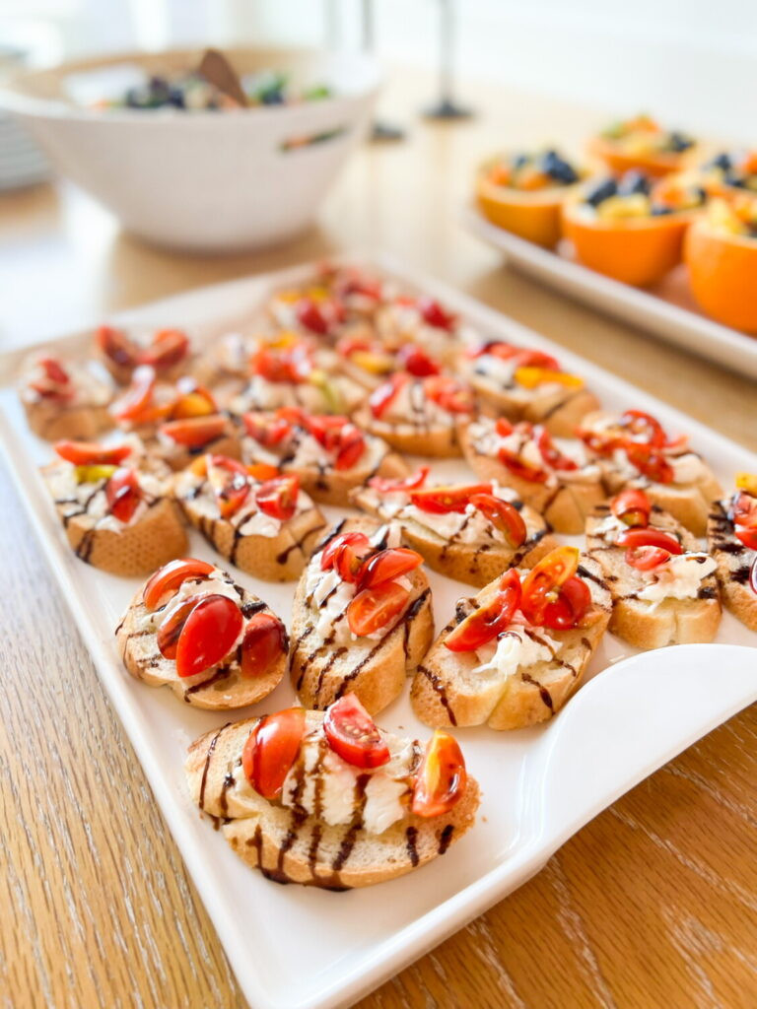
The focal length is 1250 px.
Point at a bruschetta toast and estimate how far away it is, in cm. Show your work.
Location: (331, 795)
Edges: (187, 779), (474, 811)
Apparent span = √((474 - 187)² + (811 - 779)²) = 289 px
Actual span ≈ 8.2 cm
Distance = focal length × actual span / apparent span = 1250 × 8.2 / 289 = 35.5 cm
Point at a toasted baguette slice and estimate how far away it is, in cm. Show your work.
Location: (311, 835)
Edges: (189, 788), (444, 852)
Apparent span = √((444 - 189)² + (852 - 788)²) = 263 px
Actual span ≈ 7.4 cm
Distance = focal length × actual span / apparent span = 1250 × 7.4 / 263 = 35.2 cm
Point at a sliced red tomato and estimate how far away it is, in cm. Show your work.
Location: (272, 751)
Edges: (256, 791), (291, 707)
Apparent span = √((291 - 256)² + (791 - 707)²) = 91 px
Actual span ≈ 2.6 cm
Distance = focal length × actual span / apparent span = 1250 × 2.6 / 91 = 35.7 cm
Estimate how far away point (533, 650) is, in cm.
39.5
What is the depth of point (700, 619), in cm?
40.9
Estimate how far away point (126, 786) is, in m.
0.388
